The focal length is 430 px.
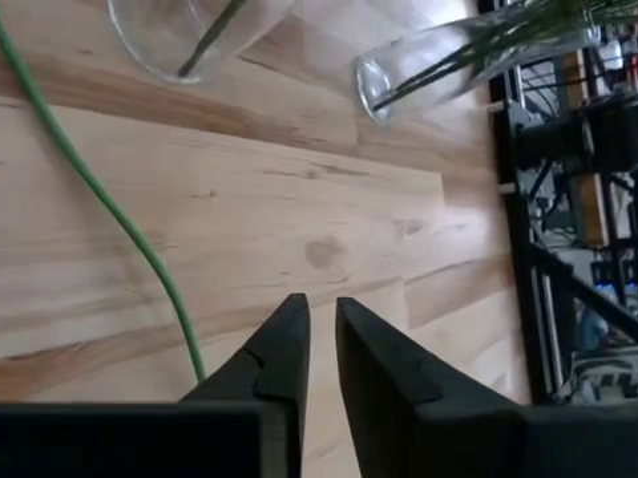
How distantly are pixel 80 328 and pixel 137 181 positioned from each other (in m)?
0.064

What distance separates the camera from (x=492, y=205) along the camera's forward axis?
1.847 feet

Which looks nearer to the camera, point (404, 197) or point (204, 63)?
point (204, 63)

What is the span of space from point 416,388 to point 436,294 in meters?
0.349

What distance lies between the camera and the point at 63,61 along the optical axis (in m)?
0.157

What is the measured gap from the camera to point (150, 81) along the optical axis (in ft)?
0.612

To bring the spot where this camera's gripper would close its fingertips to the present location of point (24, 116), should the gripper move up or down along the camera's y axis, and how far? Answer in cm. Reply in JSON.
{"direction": "up", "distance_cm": 6.4}

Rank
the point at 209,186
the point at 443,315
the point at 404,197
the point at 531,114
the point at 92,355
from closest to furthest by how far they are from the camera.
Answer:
the point at 92,355
the point at 209,186
the point at 404,197
the point at 443,315
the point at 531,114

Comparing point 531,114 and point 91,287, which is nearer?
point 91,287

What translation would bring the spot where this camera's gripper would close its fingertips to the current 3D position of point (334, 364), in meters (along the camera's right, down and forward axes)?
(0.007, 0.059, 0.160)

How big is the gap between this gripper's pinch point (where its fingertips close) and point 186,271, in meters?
0.102

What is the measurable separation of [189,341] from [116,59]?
0.406 ft

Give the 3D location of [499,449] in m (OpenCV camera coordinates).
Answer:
(0.017, 0.020, 0.041)

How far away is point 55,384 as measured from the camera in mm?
143

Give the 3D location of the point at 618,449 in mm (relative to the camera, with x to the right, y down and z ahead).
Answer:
(25, 18, 38)

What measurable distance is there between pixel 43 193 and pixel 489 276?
1.595ft

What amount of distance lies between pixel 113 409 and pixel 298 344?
0.046 meters

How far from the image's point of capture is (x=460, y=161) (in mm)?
486

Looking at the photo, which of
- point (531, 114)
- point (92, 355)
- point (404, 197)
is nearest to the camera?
point (92, 355)

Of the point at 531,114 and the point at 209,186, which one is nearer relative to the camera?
the point at 209,186

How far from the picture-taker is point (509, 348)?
55.5 cm

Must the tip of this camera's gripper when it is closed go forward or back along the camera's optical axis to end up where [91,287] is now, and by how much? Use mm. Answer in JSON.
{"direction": "forward", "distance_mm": 47}

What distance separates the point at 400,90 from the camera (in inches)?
13.16

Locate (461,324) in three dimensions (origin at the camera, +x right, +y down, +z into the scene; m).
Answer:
(0.142, 0.086, 0.441)

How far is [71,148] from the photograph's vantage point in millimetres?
154

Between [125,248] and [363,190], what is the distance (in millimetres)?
190

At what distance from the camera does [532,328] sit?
58.7cm
